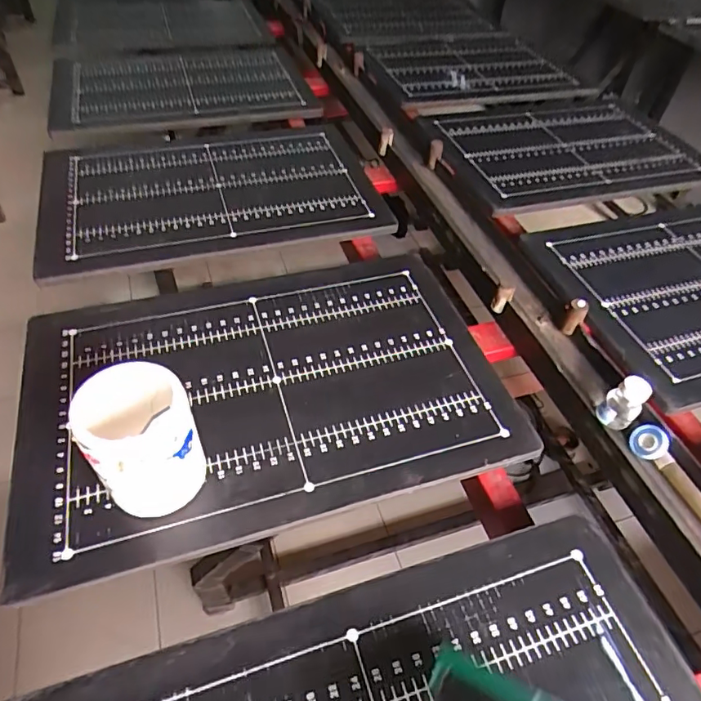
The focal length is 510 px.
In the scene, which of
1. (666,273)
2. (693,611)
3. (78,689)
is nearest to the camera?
(78,689)

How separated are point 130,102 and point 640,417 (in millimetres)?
1290

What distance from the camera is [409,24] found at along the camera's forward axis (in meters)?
1.884

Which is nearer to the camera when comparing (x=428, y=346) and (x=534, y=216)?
(x=428, y=346)

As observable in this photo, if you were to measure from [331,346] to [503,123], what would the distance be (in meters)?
0.853

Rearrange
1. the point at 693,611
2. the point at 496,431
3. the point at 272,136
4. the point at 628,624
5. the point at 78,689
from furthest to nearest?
the point at 693,611 → the point at 272,136 → the point at 496,431 → the point at 628,624 → the point at 78,689

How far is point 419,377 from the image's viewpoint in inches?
28.07

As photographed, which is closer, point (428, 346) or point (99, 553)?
point (99, 553)

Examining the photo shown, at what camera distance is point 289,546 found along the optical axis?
138.1 cm

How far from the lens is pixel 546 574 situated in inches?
20.94

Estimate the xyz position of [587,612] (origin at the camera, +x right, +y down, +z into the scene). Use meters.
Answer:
(0.233, 0.258, 0.507)

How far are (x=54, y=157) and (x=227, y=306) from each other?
0.566m

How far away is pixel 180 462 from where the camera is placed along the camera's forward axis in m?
0.496

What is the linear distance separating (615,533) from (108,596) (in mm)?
1378

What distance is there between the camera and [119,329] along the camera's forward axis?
73.9 centimetres

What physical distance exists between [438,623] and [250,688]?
181 mm

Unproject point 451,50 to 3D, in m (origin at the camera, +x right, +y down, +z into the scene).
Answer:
(0.320, -0.951, 1.627)

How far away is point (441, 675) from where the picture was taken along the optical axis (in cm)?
41.9

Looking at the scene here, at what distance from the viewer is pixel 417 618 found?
0.497 meters

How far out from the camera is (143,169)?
106.7 centimetres

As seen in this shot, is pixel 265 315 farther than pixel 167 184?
No

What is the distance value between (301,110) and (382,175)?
346 mm

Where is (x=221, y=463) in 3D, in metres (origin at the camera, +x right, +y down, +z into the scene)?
(-0.149, 0.130, 0.592)
